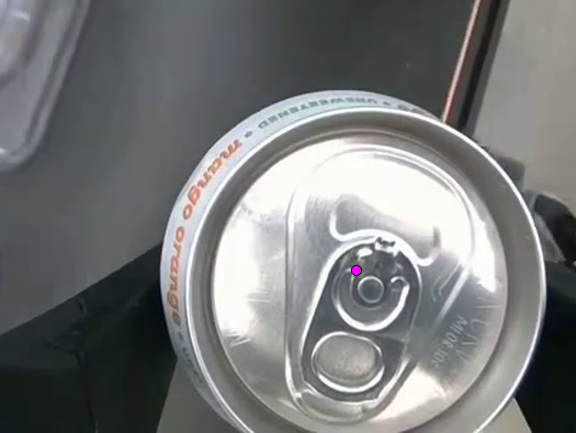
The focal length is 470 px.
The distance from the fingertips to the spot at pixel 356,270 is 42 mm.
